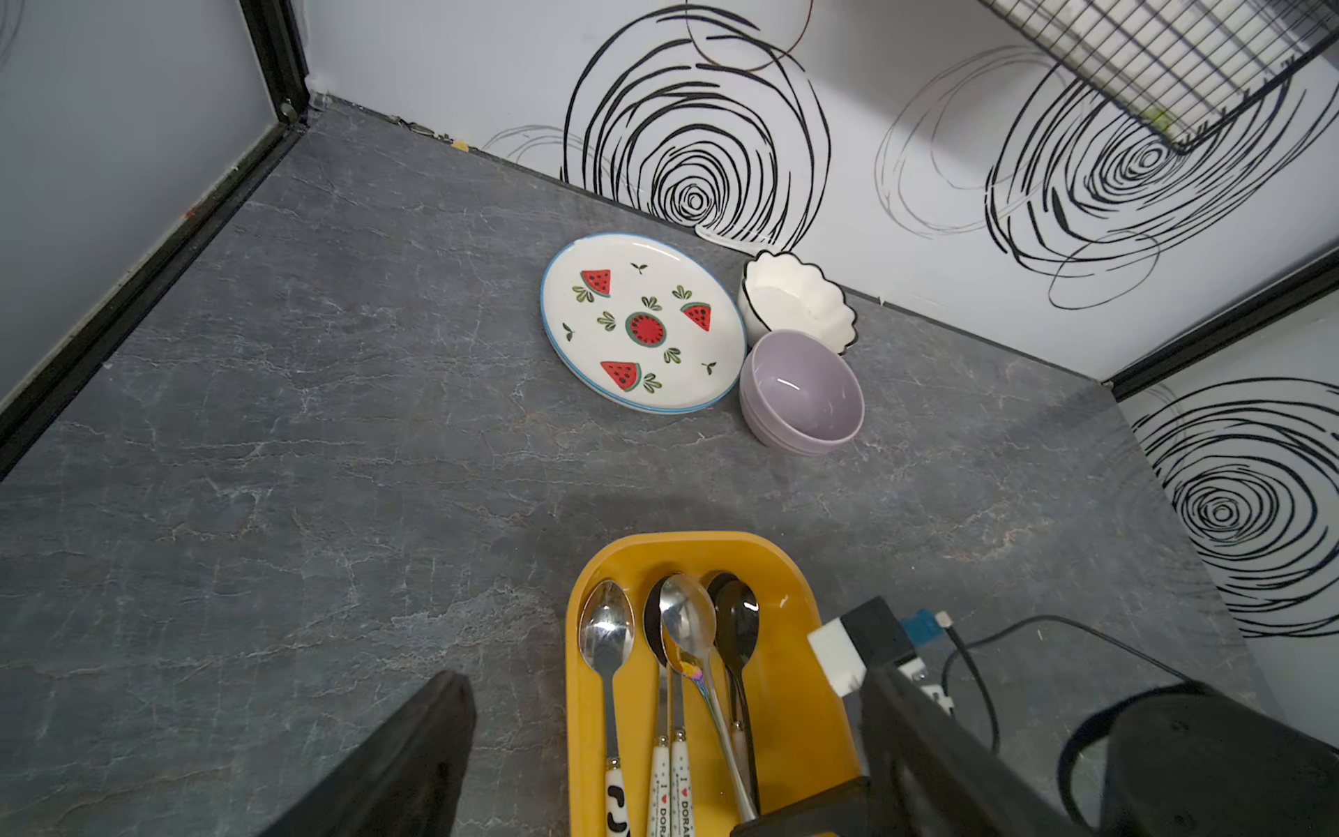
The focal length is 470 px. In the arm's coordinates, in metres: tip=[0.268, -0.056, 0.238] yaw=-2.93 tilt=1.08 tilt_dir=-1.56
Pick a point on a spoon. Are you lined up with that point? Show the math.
Spoon: at (607, 614)
Spot straight below the gripper: (532, 727)
Gap right in the picture ≈ 0.037 m
Gap up in the picture ≈ 0.059 m
Picture right, in the arm's axes = (cos(yaw), sin(yaw)) = (cos(-2.93), sin(-2.93)) = (-0.978, -0.210)
Picture up, in the arm's axes = (-sin(yaw), cos(yaw)) = (0.210, -0.978)
Move = gap right * picture right + gap up * picture up = 0.037 * (-0.978, -0.210) + 0.059 * (0.210, -0.978) = (-0.024, -0.065) m
Goal = tip + move = (0.268, -0.056) + (-0.024, -0.065) = (0.244, -0.121) m
Distance to move = sqrt((-0.024)^2 + (-0.065)^2) = 0.069 m
Lined up (within 0.02 m)? 0.069 >= 0.02, so no
